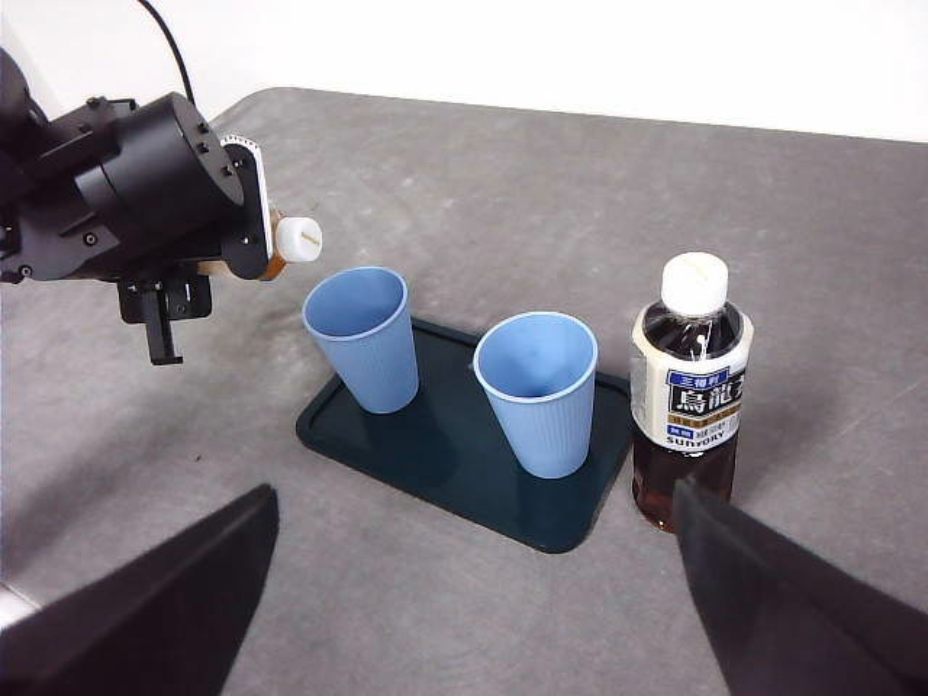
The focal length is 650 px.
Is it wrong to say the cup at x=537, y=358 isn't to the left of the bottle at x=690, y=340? yes
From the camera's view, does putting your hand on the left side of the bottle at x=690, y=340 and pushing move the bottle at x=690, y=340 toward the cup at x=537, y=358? no
